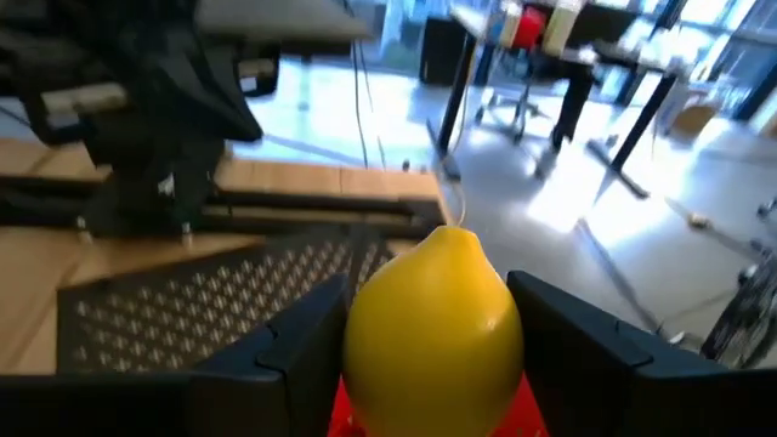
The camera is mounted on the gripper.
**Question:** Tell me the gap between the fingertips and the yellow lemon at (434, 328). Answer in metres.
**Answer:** About 0.030 m from the yellow lemon at (434, 328).

